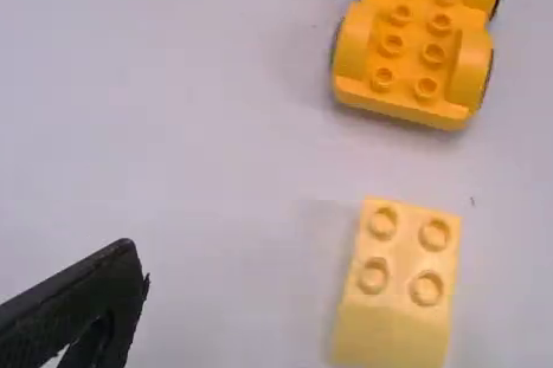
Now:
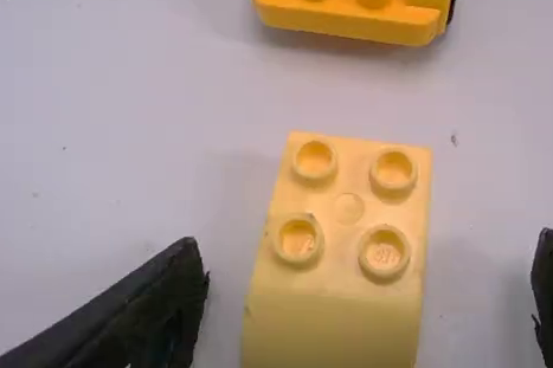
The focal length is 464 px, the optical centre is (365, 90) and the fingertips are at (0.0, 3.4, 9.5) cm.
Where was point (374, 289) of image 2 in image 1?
[420, 310]
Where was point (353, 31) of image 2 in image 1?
[406, 115]
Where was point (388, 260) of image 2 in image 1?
[430, 292]
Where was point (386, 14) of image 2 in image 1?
[434, 109]
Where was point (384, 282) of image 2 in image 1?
[427, 305]
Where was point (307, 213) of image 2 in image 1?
[380, 257]
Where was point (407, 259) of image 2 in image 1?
[442, 292]
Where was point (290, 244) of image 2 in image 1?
[367, 276]
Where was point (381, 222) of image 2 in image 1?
[427, 267]
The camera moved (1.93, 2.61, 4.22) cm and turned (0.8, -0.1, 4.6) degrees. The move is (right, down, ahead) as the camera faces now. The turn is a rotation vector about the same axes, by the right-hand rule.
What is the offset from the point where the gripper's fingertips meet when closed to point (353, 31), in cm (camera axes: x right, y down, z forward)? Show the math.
Same point in image 1: (406, 115)
Lens distortion: small
Corrected for the turn = (406, 115) rotated by (-0.8, 0.1, -4.6) degrees = (409, 118)
Disparity in y = 118 − 31 = 87 px
Pixels from centre = 118 − 90 = 28 px
Depth = (focal length × move down − pixels from centre × move ahead) / disparity = (464 × 2.61 − 28 × 4.22) / 87 = (1211.04 − 118.16) / 87 = 1092.88 / 87 = 12.6 cm
Right of the camera = (x − centre x) × depth / focal length = (353 − 365) × 12.6 / 464 = -0.3 cm
Down from the camera = (y − centre y) × depth / focal length = (31 − 90) × 12.6 / 464 = -1.6 cm
Offset = (right, down, depth) − fingertips = (-0.3, -1.6, 12.6) − (0.0, 3.4, 9.5) = (-0.3, -5.0, 3.1) cm
Is that point where the fingertips would close? no
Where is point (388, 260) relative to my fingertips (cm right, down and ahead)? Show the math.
Same point in image 1: (430, 292)
Lens distortion: small
Corrected for the turn = (430, 292) rotated by (-0.8, 0.1, -4.6) degrees = (448, 294)
Disparity in x = 448 − 388 = 60 px
Pixels from centre = 448 − 365 = 83 px
Depth = (focal length × move right − pixels from centre × move ahead) / disparity = (464 × 1.93 − 83 × 4.22) / 60 = (895.52 − 350.26) / 60 = 545.26 / 60 = 9.1 cm
Right of the camera = (x − centre x) × depth / focal length = (388 − 365) × 9.1 / 464 = 0.5 cm
Down from the camera = (y − centre y) × depth / focal length = (260 − 90) × 9.1 / 464 = 3.3 cm
Offset = (right, down, depth) − fingertips = (0.5, 3.3, 9.1) − (0.0, 3.4, 9.5) = (0.5, -0.1, -0.4) cm
Is that point where the fingertips would close? yes
